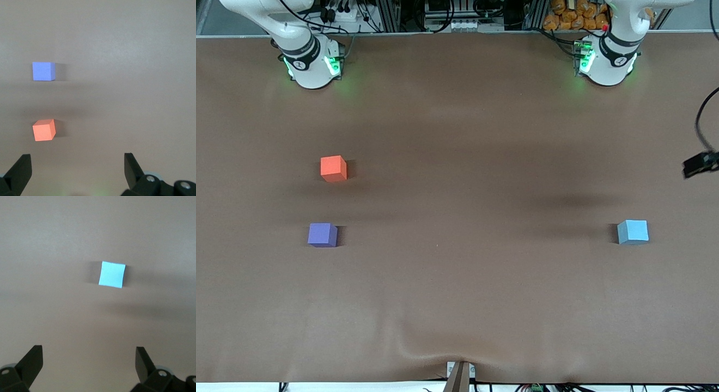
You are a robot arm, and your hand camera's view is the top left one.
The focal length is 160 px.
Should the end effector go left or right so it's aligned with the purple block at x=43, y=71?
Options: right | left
left
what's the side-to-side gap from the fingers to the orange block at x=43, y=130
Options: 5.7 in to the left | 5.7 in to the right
5.7 in to the left
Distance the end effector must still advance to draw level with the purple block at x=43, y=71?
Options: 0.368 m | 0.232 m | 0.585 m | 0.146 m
0.368 m
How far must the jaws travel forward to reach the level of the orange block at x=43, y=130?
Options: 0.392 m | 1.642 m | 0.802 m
0.392 m
